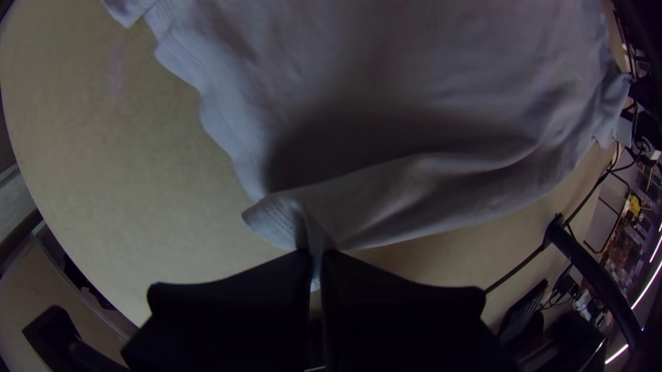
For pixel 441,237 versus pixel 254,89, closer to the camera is pixel 254,89.
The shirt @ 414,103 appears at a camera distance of 13.7 centimetres.
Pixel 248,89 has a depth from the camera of 12.1 centimetres.
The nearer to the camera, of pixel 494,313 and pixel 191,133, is pixel 191,133.
